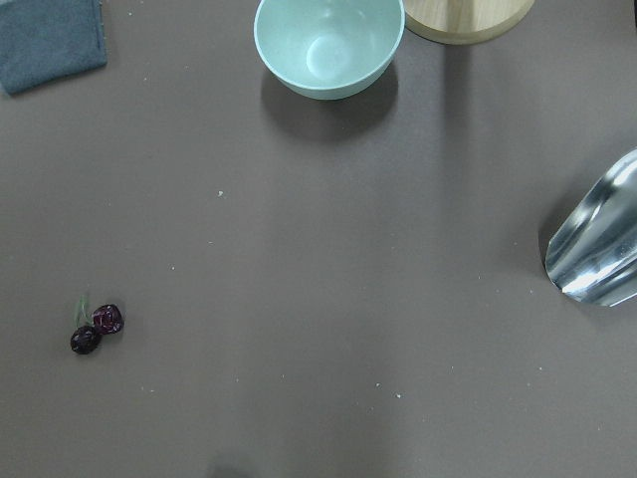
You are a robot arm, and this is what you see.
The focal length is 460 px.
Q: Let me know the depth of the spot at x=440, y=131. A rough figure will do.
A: 43 cm
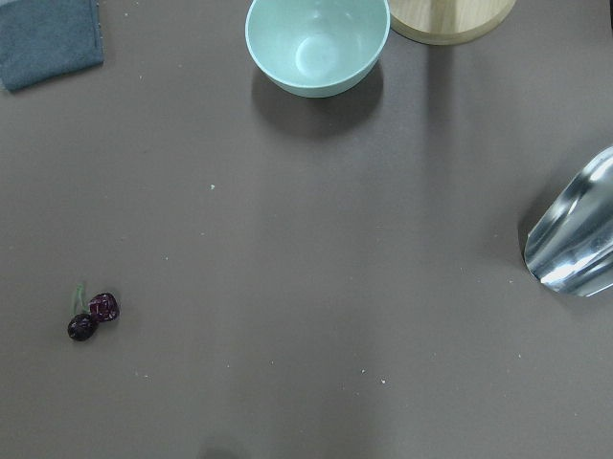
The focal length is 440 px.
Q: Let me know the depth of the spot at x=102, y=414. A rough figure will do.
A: 41 cm
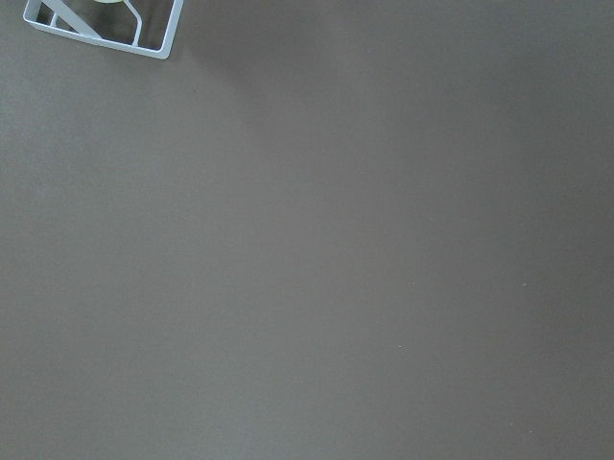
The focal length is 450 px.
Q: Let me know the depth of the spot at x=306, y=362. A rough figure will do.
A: 37 cm
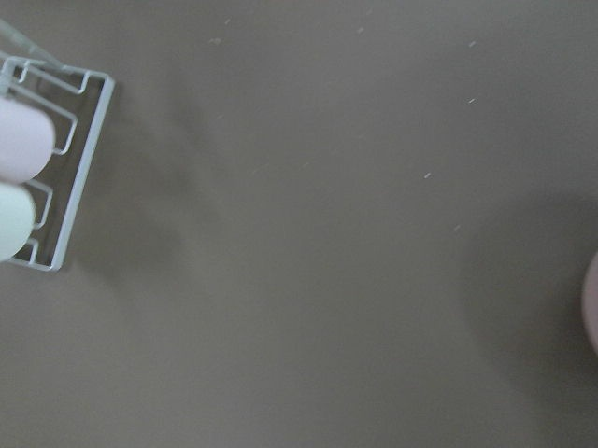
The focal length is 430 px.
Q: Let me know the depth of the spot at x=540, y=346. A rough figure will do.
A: 41 cm
